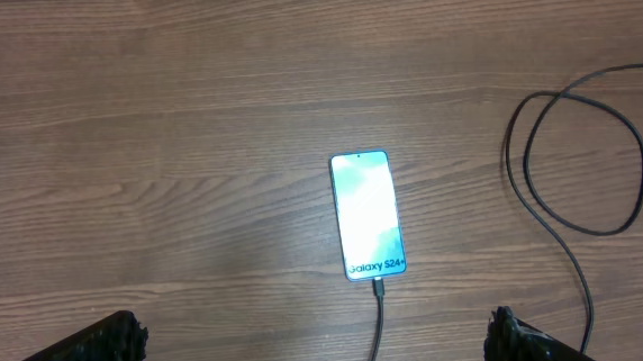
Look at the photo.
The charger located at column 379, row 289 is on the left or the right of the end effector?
Right.
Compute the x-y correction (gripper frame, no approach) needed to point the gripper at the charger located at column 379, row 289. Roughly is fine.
7 cm right; 22 cm down.
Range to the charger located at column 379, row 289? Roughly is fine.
~44 cm.
